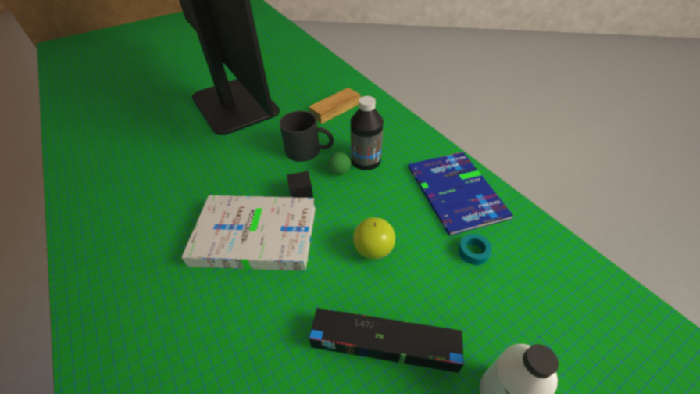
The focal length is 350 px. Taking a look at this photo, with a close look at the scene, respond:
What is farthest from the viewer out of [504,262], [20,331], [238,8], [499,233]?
[20,331]

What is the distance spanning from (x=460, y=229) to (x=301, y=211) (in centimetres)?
28.3

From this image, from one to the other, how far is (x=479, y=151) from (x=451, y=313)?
1.329m

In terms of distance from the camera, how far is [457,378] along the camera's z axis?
46.3 centimetres

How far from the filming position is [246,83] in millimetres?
700

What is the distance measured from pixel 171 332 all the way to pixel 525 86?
7.279 feet

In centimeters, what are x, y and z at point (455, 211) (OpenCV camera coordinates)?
(19.5, 2.7, 64.4)

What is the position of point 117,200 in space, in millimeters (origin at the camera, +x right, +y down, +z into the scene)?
(-460, 7, 691)

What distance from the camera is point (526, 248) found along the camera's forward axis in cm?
59.8

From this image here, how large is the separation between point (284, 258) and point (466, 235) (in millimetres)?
307

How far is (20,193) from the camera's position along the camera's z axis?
1.564 m

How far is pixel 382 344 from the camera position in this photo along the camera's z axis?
46.1 centimetres

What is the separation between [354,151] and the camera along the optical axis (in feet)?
2.334

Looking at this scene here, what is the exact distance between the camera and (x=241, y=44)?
613 millimetres

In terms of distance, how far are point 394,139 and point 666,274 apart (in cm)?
117.7

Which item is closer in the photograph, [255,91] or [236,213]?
[236,213]

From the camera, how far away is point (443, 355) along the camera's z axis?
45.0 centimetres

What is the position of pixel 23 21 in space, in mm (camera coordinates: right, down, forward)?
(-1064, -572, 1139)

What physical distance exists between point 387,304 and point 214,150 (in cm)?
51.9

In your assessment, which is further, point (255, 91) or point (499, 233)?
point (255, 91)

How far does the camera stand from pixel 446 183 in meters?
0.693

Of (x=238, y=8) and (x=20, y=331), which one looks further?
(x=20, y=331)

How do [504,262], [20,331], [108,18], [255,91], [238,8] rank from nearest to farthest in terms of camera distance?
[238,8] < [504,262] < [255,91] < [20,331] < [108,18]
